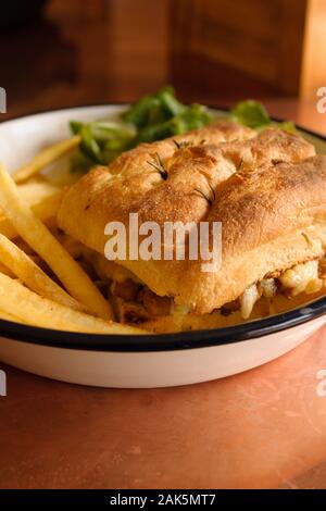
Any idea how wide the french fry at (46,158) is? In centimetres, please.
1.0 centimeters.

